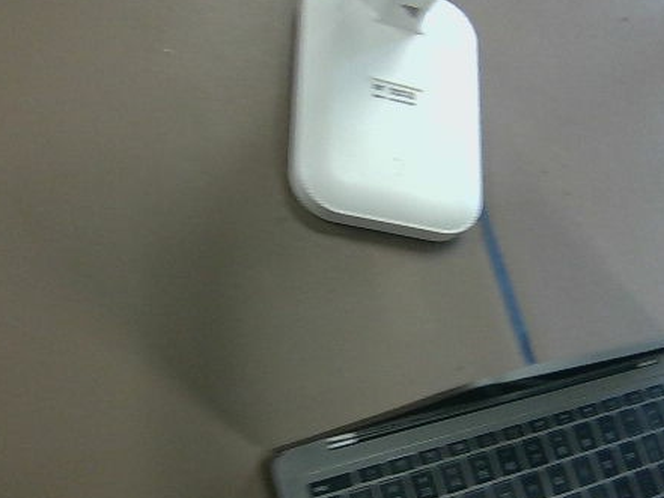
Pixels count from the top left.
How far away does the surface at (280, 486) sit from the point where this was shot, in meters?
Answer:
0.353 m
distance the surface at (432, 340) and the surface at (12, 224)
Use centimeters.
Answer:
24.4 cm
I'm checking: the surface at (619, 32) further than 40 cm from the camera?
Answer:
yep
